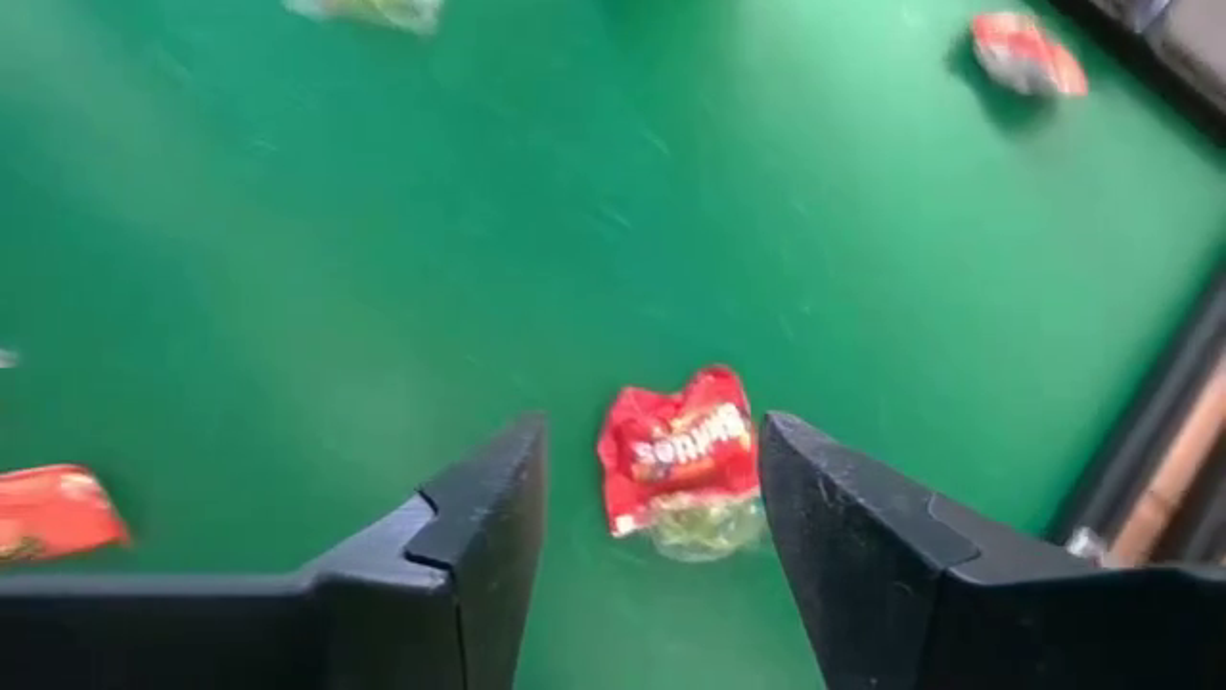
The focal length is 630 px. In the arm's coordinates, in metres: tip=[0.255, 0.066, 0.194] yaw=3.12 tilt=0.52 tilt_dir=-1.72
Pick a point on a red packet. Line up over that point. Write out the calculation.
Red packet: at (62, 520)
Where the gripper would land: (599, 441)
Error right in the picture ≈ -0.231 m
Error up in the picture ≈ -0.034 m
Picture right, in the arm's axes = (cos(yaw), sin(yaw)) = (cos(3.12), sin(3.12)) = (-1.000, 0.022)
Picture up, in the arm's axes = (-sin(yaw), cos(yaw)) = (-0.022, -1.000)
Move = error right × picture right + error up × picture up = -0.231 × (-1.000, 0.022) + (-0.034) × (-0.022, -1.000) = (0.232, 0.029) m
New position = tip + move = (0.255, 0.066) + (0.232, 0.029) = (0.487, 0.095) m
Distance to move = √(0.232² + 0.029²) = 0.234 m
Already lined up (within 0.02 m)? 0.234 ≥ 0.02, so no
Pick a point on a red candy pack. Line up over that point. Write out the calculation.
Red candy pack: at (679, 439)
Where the gripper would land: (599, 441)
Error right in the picture ≈ 0.038 m
Error up in the picture ≈ 0.001 m
Picture right, in the arm's axes = (cos(yaw), sin(yaw)) = (cos(3.12), sin(3.12)) = (-1.000, 0.022)
Picture up, in the arm's axes = (-sin(yaw), cos(yaw)) = (-0.022, -1.000)
Move = error right × picture right + error up × picture up = 0.038 × (-1.000, 0.022) + 0.001 × (-0.022, -1.000) = (-0.038, 0.000) m
New position = tip + move = (0.255, 0.066) + (-0.038, 0.000) = (0.217, 0.066) m
Distance to move = √((-0.038)² + 0.000²) = 0.038 m
Already lined up (within 0.02 m)? 0.038 ≥ 0.02, so no
